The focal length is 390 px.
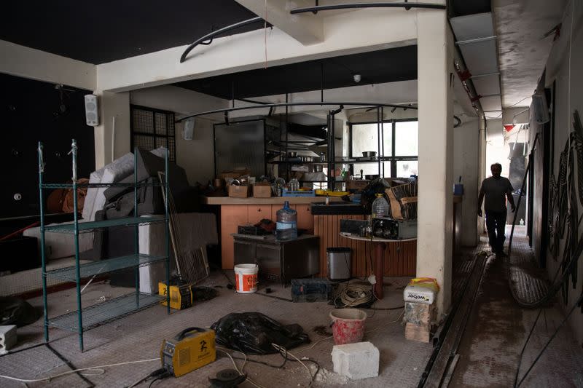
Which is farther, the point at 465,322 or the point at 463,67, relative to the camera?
the point at 463,67

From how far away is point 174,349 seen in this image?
2.71 meters

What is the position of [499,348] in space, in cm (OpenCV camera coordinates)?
(170, 126, 320)

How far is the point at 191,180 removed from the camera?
771cm

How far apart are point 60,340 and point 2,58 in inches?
142

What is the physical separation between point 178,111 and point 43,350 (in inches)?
198

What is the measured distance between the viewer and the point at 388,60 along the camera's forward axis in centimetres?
589

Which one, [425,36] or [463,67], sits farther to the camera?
[463,67]

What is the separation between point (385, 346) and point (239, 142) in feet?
19.0

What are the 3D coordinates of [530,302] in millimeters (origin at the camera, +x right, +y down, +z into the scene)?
(2604, 1181, 4262)

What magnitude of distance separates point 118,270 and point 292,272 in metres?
2.12

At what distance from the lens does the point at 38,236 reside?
16.0ft

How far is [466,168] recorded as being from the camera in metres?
7.79

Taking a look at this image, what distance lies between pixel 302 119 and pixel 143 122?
3.83 meters

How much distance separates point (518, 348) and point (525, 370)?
42cm

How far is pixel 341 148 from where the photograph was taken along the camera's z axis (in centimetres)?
962

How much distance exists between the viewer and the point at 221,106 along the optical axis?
27.9 ft

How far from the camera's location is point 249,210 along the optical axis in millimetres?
5738

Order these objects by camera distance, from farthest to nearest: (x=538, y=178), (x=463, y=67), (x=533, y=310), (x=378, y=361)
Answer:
(x=538, y=178) → (x=463, y=67) → (x=533, y=310) → (x=378, y=361)

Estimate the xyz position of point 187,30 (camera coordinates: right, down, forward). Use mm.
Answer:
(-1217, -1921, 4590)

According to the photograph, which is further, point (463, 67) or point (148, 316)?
point (463, 67)

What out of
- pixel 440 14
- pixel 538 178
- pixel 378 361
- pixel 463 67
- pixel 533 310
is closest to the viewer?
pixel 378 361

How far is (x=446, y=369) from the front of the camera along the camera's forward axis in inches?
111
